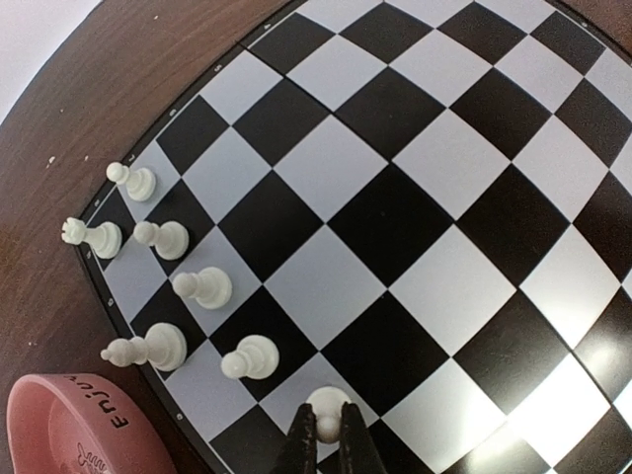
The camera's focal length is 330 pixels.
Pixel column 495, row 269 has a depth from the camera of 10.2 cm.
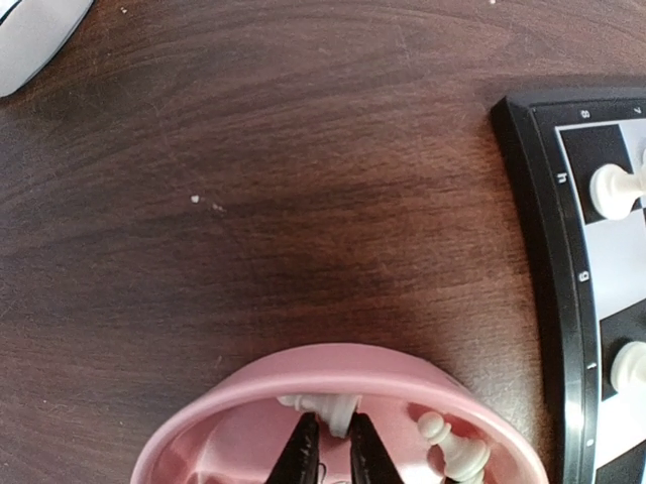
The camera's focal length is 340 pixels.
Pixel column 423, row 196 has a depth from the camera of 10.7 cm.
